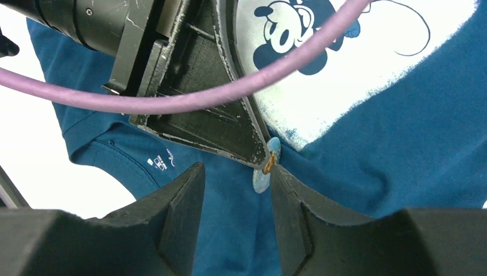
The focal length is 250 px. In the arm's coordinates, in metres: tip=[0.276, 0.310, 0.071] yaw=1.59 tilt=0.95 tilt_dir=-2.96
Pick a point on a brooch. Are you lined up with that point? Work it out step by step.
Brooch: at (263, 171)
Where the gripper would land if lowered vertically: (252, 163)
Offset right in the picture ≈ 0.013 m
Offset up in the picture ≈ -0.003 m
Picture right, in the arm's axes = (cos(yaw), sin(yaw)) = (cos(1.59), sin(1.59)) = (-0.019, 1.000)
Picture up, in the arm's axes = (-sin(yaw), cos(yaw)) = (-1.000, -0.019)
Move = offset right × picture right + offset up × picture up = 0.013 × (-0.019, 1.000) + (-0.003) × (-1.000, -0.019) = (0.003, 0.013) m
Goal = tip + move = (0.276, 0.310) + (0.003, 0.013) = (0.279, 0.323) m
Distance to move = √(0.003² + 0.013²) = 0.013 m
Lined up (within 0.02 m)? 0.013 < 0.02, so yes
